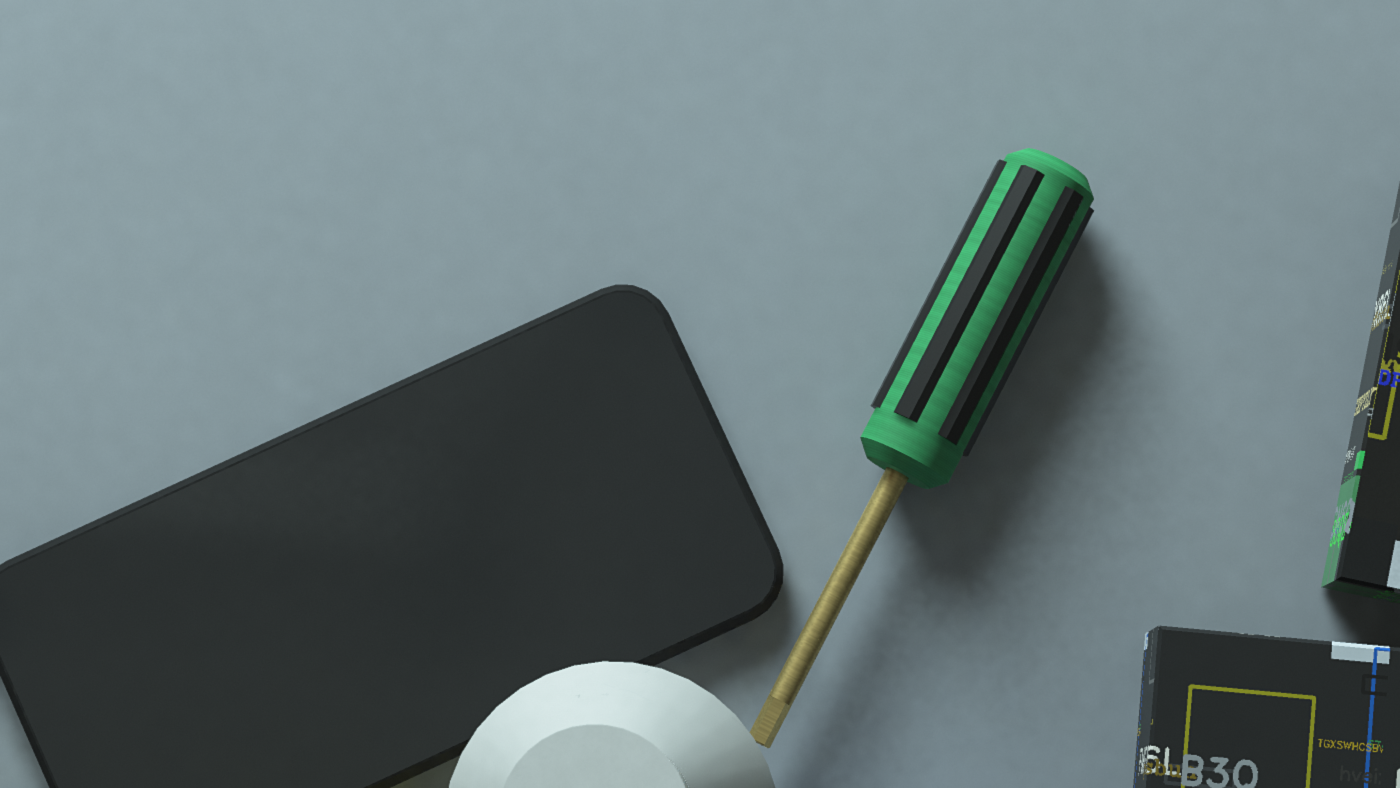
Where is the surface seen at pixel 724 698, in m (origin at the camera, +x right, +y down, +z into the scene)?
(0.005, 0.065, 0.846)

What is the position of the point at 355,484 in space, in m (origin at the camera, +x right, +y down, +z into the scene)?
(-0.073, 0.019, 0.844)

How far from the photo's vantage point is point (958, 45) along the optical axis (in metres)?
0.863

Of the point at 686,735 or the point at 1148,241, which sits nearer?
the point at 686,735

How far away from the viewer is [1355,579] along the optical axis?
82.6 centimetres

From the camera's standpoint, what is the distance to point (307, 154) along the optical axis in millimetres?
861

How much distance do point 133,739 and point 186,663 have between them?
1.9cm

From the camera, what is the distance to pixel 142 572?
84.2 cm

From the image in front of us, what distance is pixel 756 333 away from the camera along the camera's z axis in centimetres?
85.6

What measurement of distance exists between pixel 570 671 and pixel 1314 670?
0.186 metres

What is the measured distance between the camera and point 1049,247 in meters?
0.837

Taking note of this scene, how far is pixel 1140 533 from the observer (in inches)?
33.45

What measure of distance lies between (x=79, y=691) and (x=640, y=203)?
0.519 feet

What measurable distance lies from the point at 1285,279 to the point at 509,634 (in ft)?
0.600

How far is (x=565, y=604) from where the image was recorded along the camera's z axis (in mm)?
840

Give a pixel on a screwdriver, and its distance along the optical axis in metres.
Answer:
(952, 366), 0.833 metres
